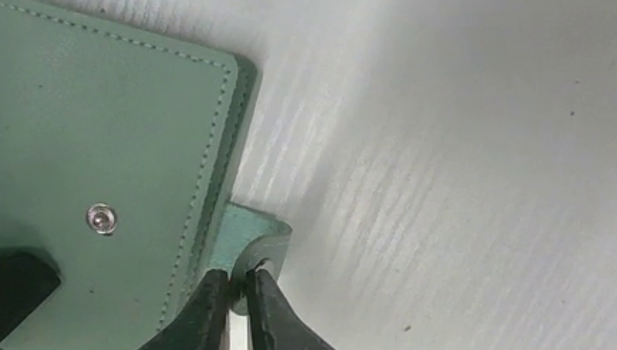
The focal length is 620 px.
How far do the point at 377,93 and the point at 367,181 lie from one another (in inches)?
1.01

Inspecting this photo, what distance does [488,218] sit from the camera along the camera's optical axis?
0.615ft

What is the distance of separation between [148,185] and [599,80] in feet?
0.425

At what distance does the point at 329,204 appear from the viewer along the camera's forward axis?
0.605ft

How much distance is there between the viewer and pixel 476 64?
180 millimetres

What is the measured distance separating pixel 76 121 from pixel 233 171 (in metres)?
0.047

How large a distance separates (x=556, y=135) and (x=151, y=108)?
0.377 ft

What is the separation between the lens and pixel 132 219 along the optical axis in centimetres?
17.1

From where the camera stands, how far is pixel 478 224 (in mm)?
187

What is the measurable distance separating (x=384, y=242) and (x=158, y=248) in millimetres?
67

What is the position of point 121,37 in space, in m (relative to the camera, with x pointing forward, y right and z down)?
(0.162, -0.050, -0.037)

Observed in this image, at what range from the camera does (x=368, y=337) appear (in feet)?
0.631

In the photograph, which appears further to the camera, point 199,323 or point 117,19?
point 117,19

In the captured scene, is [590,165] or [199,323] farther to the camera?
[590,165]

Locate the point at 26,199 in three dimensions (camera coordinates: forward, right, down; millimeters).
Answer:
(169, -81, 7)

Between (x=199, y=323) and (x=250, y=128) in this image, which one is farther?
(x=250, y=128)

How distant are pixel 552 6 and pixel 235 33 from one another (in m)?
0.087

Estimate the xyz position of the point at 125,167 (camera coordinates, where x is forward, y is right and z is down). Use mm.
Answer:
(168, -51, -2)

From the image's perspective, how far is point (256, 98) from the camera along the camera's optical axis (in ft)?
0.584

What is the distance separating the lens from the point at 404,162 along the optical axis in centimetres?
18.3

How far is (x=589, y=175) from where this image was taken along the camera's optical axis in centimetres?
18.7
